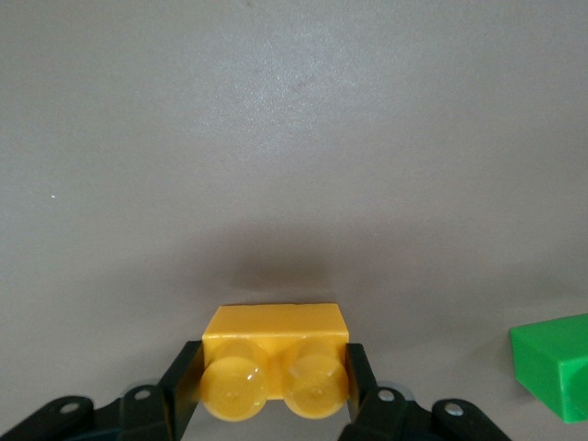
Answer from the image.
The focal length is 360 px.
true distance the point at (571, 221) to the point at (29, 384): 12in
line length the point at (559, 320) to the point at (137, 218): 9in
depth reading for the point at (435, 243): 7in
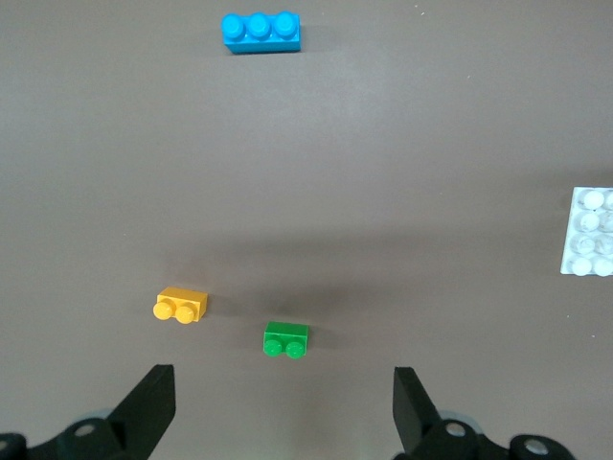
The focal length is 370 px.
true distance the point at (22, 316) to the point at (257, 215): 16in
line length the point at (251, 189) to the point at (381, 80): 9in
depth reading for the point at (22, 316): 23in
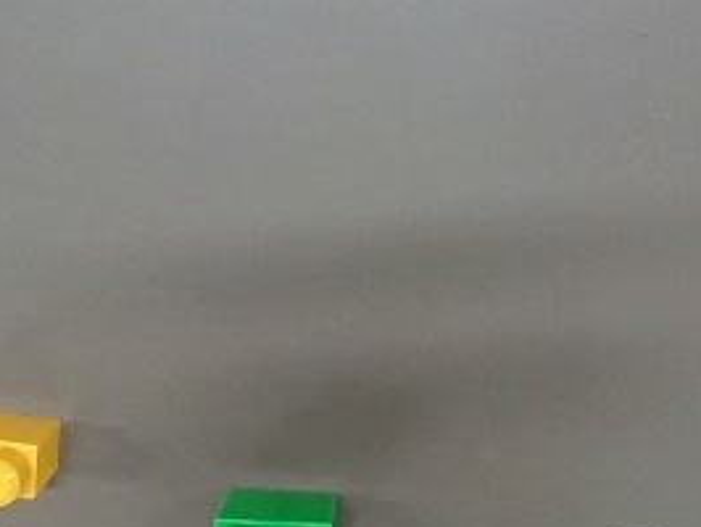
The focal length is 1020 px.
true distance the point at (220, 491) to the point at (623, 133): 12in
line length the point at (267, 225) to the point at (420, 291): 4in
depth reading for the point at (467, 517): 23in
